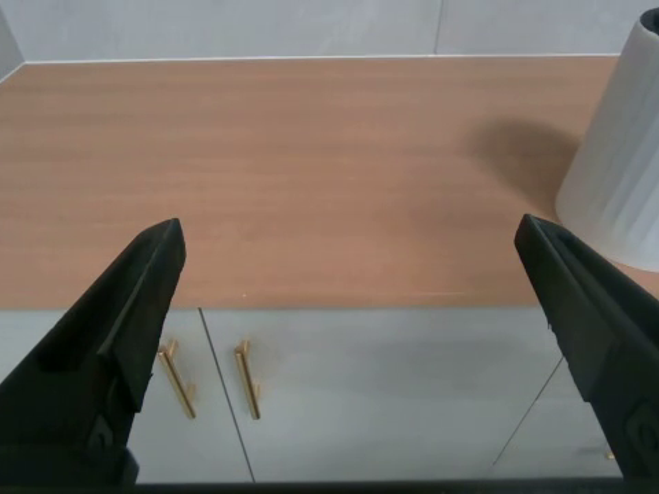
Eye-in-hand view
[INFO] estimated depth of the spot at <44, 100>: 71.7 cm
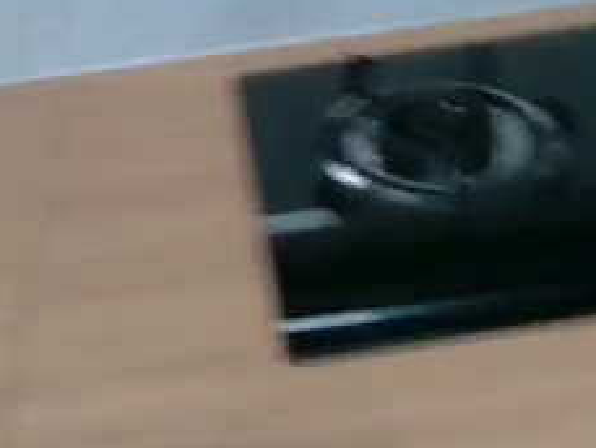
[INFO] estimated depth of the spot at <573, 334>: 61.2 cm
